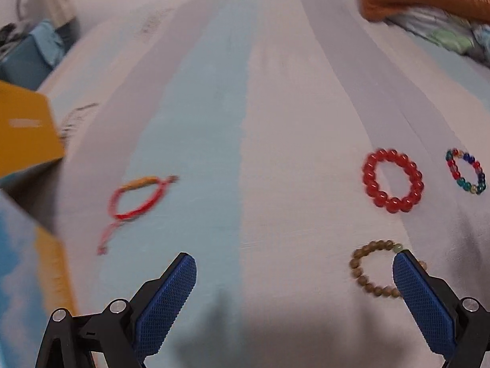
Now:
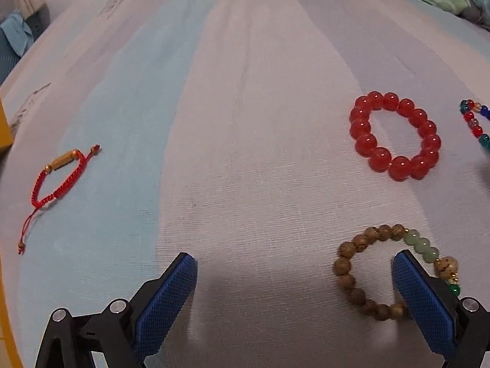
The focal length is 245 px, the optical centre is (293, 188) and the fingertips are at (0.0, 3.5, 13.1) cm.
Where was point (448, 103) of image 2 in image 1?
[436, 152]
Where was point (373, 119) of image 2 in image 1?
[378, 169]
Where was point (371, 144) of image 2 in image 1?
[375, 188]
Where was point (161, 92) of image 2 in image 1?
[222, 134]
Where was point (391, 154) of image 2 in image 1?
[388, 196]
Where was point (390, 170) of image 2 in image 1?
[386, 206]
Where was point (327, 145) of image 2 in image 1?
[346, 187]
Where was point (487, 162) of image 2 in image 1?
[461, 198]
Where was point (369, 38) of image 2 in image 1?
[380, 93]
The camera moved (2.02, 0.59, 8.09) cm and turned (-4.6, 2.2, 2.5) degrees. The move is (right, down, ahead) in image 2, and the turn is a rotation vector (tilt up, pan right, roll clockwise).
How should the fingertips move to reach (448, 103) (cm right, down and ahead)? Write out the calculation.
Same point in image 1: (436, 152)
Lens distortion: too large to triangulate
Depth ≈ 18.7 cm
Right of the camera ≈ 14.5 cm
Down from the camera ≈ -8.0 cm
Offset = (right, down, depth) - fingertips = (14.5, -8.0, 18.7) - (0.0, 3.5, 13.1) = (14.5, -11.5, 5.6) cm
Between the fingers? no
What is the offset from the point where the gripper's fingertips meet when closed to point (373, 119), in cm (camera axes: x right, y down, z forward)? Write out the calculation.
Same point in image 1: (378, 169)
Lens distortion: too large to triangulate
Depth ≈ 16.7 cm
Right of the camera ≈ 5.8 cm
Down from the camera ≈ -5.0 cm
Offset = (right, down, depth) - fingertips = (5.8, -5.0, 16.7) - (0.0, 3.5, 13.1) = (5.8, -8.5, 3.6) cm
Between the fingers? no
